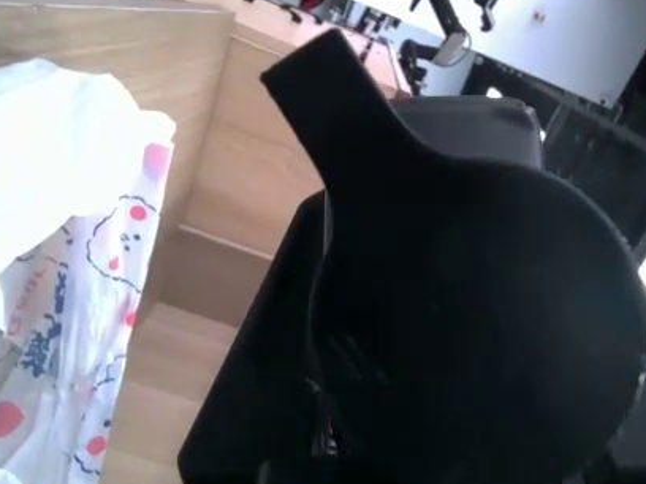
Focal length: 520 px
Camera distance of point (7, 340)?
403 millimetres

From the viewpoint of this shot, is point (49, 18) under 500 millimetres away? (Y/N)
Y

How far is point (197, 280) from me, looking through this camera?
815 millimetres

